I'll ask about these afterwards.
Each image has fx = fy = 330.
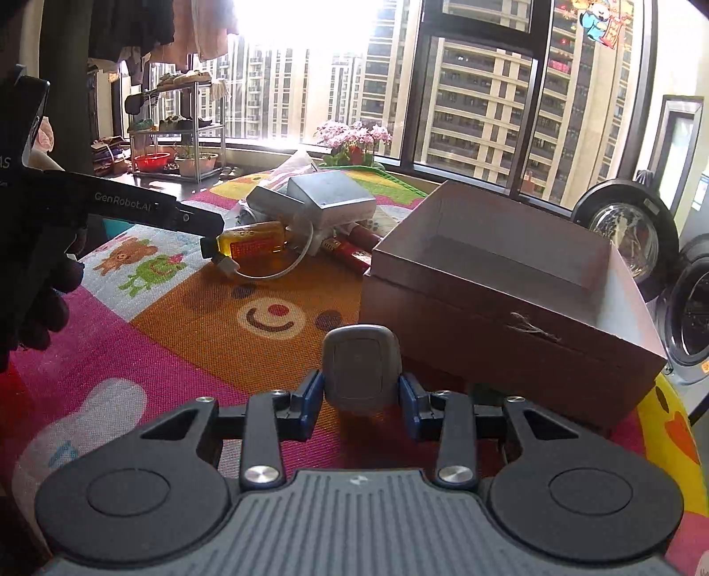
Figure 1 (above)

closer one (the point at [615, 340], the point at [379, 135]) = the point at [615, 340]
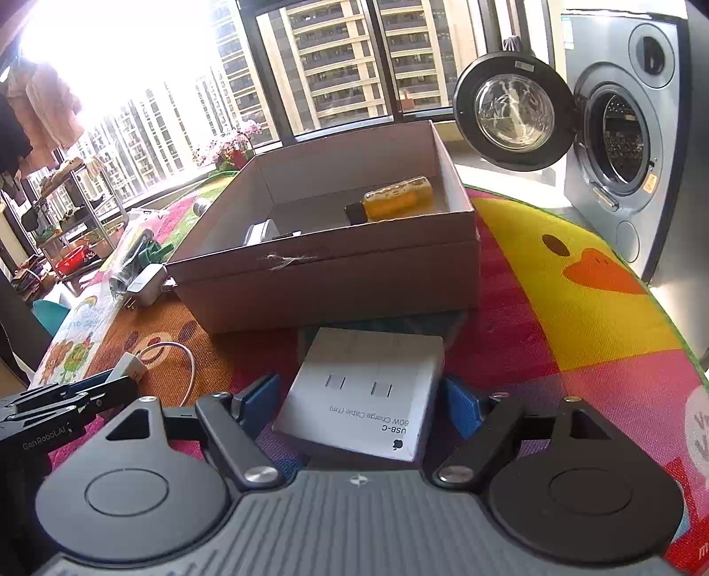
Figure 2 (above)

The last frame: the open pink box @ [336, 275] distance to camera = 18.4 centimeters
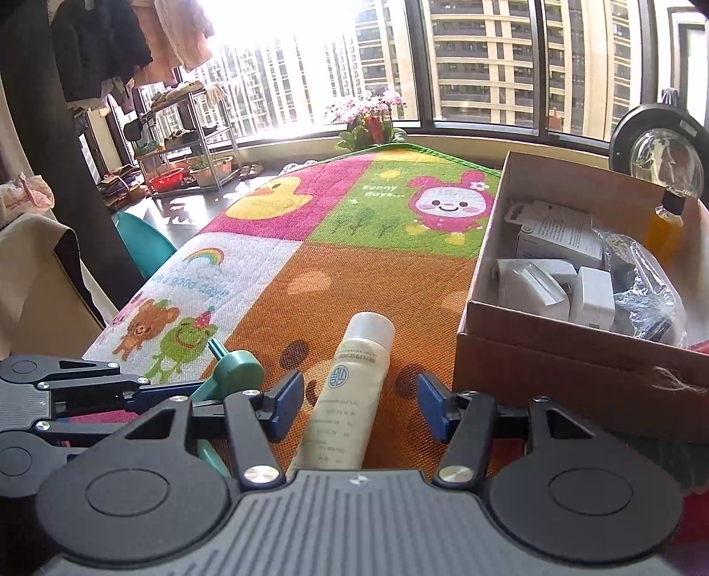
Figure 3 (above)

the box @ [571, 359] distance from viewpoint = 11.1 centimeters
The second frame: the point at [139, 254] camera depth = 33.0 centimeters
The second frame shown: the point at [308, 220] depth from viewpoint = 32.8 centimeters
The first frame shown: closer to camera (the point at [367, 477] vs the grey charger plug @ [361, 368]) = the point at [367, 477]
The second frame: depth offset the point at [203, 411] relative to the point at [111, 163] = -182.5 centimeters
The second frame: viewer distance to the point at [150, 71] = 147.1 centimeters
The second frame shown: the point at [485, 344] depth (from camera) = 18.0 centimeters
